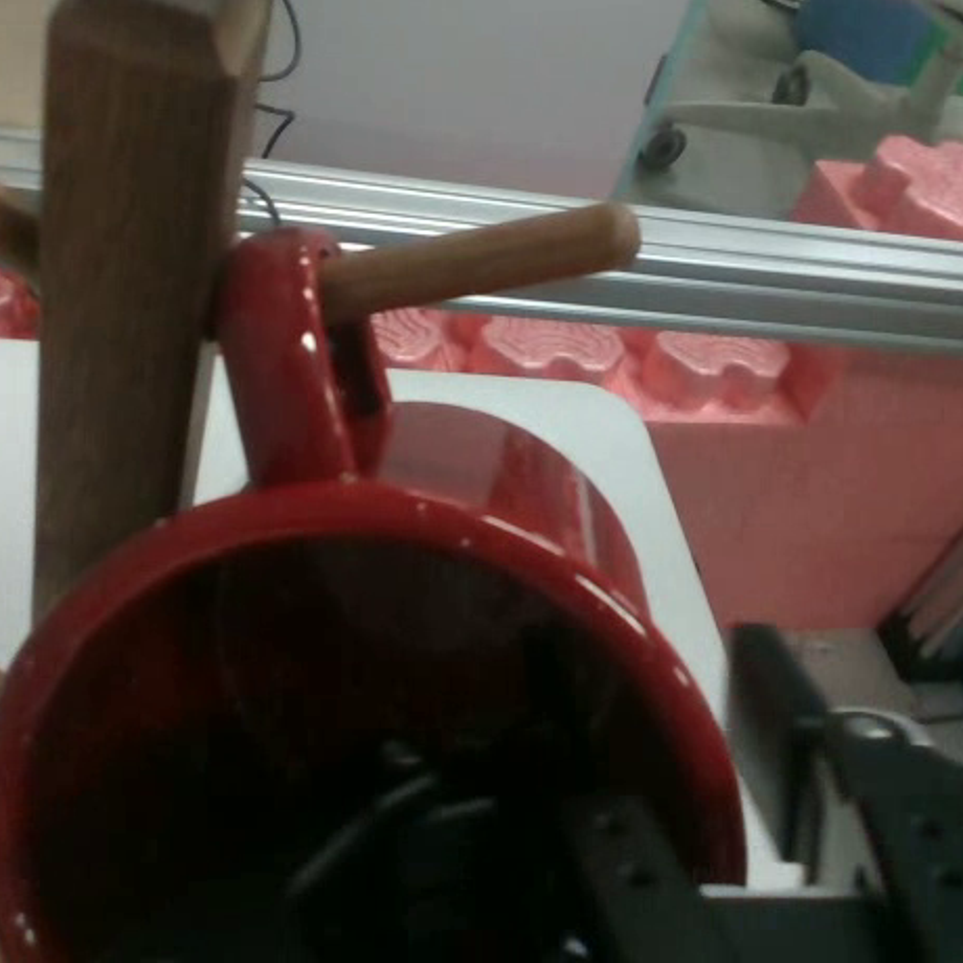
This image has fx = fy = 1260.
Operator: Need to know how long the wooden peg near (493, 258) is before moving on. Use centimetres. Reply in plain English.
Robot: The real-world length of the wooden peg near (493, 258) comes to approximately 4.5cm.
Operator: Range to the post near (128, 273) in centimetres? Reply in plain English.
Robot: The distance between the lens and the post near (128, 273) is 16.6cm.
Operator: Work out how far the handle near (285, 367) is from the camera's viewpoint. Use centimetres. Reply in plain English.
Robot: The handle near (285, 367) is at a depth of 16.5cm.
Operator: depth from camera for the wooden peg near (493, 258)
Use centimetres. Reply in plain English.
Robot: By my estimate, the wooden peg near (493, 258) is 17.3cm from the camera.
